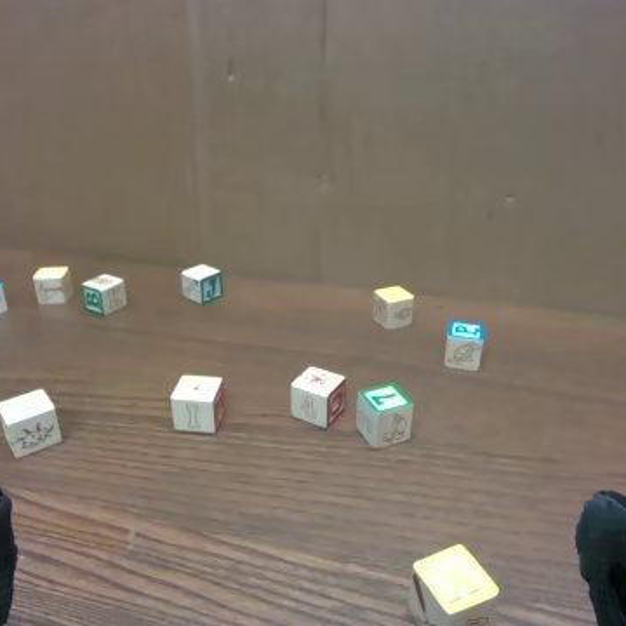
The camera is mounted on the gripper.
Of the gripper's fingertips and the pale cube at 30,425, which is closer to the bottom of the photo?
the gripper's fingertips
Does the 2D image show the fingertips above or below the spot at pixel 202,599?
above
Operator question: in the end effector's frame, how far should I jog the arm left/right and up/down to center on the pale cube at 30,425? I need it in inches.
left 7.4 in, down 6.0 in
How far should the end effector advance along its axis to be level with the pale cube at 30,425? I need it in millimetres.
235 mm
